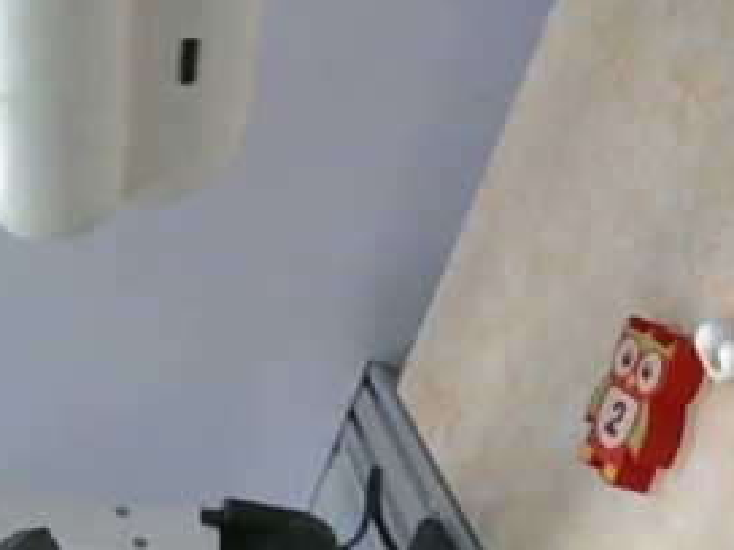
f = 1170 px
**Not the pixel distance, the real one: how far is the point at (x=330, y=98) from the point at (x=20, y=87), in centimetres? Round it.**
About 64 centimeters apart.

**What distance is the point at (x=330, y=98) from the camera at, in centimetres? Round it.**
Around 81 centimeters.

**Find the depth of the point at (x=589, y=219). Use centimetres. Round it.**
The point at (x=589, y=219) sits about 63 centimeters away.

